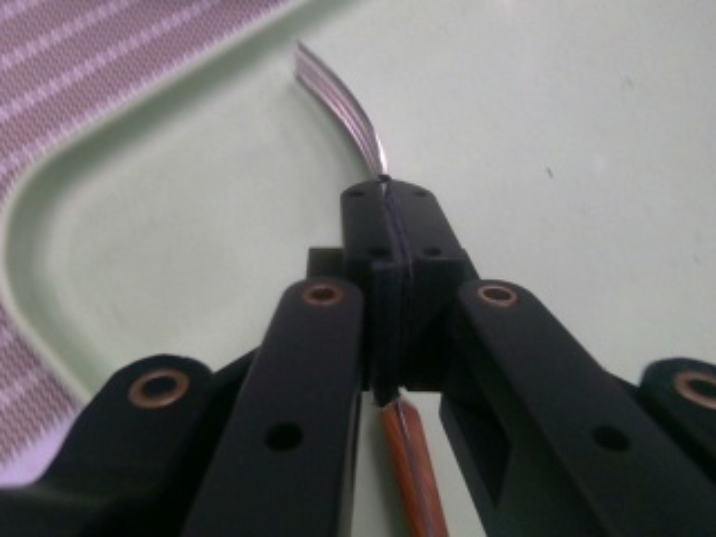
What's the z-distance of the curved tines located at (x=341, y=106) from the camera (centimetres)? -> 15.5 centimetres
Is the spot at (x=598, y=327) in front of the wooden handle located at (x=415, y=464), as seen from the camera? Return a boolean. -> false
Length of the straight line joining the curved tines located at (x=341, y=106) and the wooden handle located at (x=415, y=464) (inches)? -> 4.4 inches
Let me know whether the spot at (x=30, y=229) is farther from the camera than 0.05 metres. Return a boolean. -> true
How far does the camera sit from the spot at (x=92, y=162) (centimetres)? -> 12.9 centimetres
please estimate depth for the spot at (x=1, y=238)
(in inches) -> 4.5 inches
